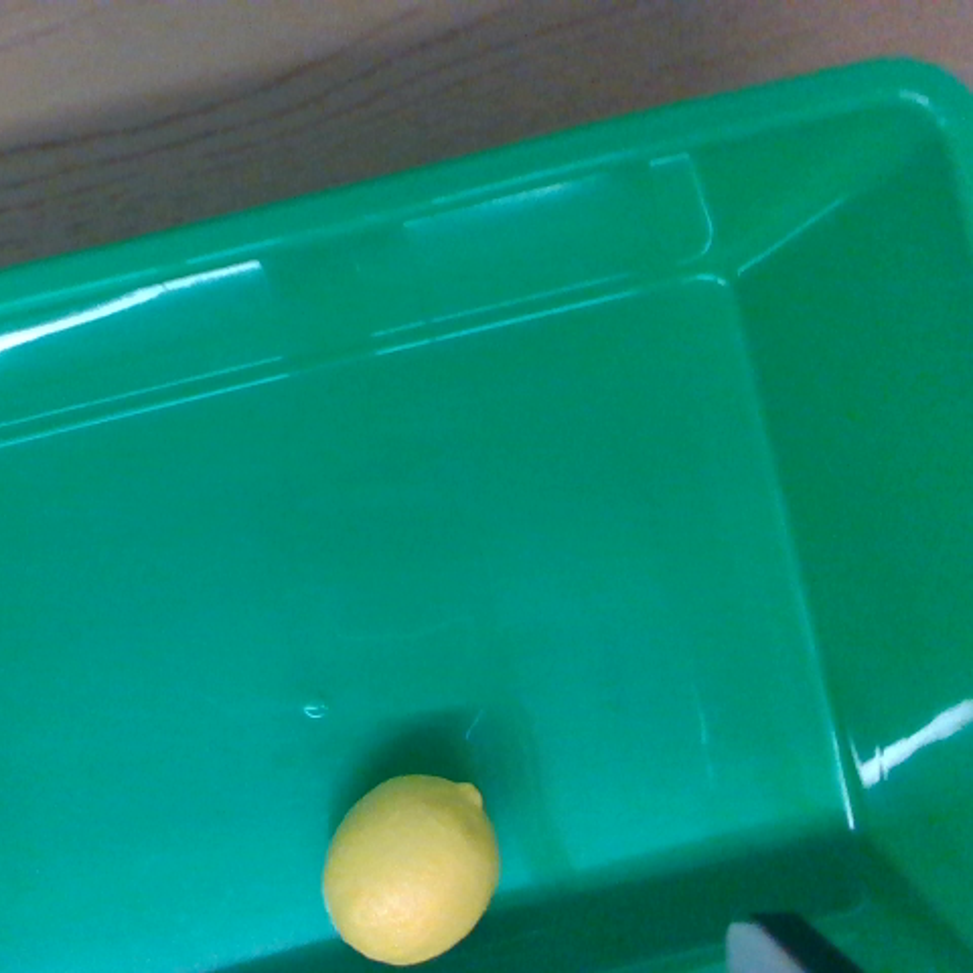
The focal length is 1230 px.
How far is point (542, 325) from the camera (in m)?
0.42
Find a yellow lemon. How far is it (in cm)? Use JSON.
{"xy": [412, 868], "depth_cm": 38.4}
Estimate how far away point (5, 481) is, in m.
0.43
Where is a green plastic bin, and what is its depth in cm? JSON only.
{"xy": [282, 307], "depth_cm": 35.5}
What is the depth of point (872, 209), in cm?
33.6
